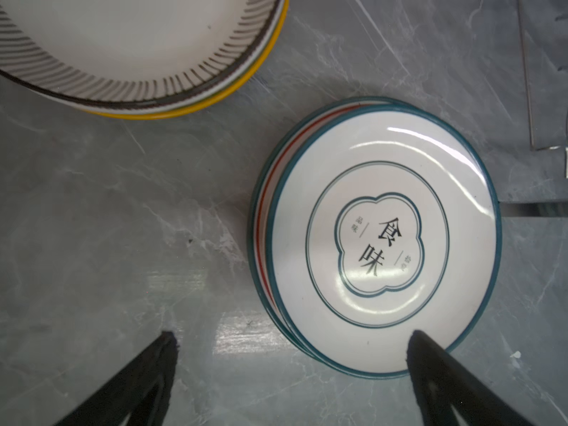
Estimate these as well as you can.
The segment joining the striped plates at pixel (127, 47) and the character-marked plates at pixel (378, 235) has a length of 0.214 m.
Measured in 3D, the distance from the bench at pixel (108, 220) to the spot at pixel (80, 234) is 0.021 m.
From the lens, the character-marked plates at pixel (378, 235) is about 0.182 m away.
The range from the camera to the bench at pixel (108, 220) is 0.184 m.
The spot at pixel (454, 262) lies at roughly 0.188 m from the camera.
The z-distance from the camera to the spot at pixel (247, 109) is 0.195 m.
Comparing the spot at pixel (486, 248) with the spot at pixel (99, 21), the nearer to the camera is the spot at pixel (99, 21).
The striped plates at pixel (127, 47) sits 0.161 m from the camera.
